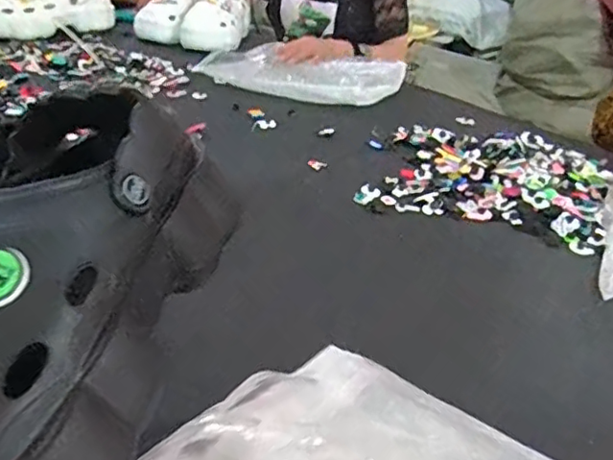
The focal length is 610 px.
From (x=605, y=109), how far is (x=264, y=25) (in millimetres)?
887

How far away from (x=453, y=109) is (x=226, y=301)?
0.75 m

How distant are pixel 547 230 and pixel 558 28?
7.050 ft

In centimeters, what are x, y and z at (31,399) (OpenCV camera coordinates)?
(-10.4, 6.4, 23.2)

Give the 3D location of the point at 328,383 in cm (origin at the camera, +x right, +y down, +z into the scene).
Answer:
(1.6, 11.0, 43.5)

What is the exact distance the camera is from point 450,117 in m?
1.07

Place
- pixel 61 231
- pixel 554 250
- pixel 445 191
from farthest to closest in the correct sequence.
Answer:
1. pixel 445 191
2. pixel 554 250
3. pixel 61 231

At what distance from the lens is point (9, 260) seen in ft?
0.83

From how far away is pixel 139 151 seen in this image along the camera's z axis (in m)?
0.30

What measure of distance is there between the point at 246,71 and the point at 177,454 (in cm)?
97.2

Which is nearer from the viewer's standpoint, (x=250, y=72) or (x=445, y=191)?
(x=445, y=191)

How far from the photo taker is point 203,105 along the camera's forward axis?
1.03 meters

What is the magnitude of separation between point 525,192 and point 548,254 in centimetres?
11.9

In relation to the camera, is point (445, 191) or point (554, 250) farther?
point (445, 191)

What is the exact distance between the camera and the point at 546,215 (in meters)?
0.77

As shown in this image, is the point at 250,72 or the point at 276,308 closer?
the point at 276,308

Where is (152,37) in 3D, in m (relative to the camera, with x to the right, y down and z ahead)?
(-0.333, -0.414, 1.315)

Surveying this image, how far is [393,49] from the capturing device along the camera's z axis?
4.877 feet

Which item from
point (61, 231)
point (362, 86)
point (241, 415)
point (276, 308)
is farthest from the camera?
point (362, 86)

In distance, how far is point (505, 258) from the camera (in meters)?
0.69

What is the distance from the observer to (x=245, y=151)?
2.819 feet

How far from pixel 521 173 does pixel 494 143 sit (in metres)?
0.09

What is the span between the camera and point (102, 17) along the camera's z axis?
51.79 inches
